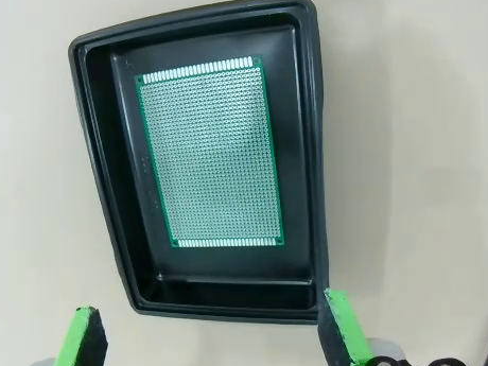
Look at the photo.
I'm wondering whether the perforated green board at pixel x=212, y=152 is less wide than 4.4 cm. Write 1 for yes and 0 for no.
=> 0
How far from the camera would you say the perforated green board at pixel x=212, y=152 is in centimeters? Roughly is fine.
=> Approx. 23 cm.
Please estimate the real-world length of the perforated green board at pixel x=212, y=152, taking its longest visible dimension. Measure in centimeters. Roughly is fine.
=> Approx. 12 cm.
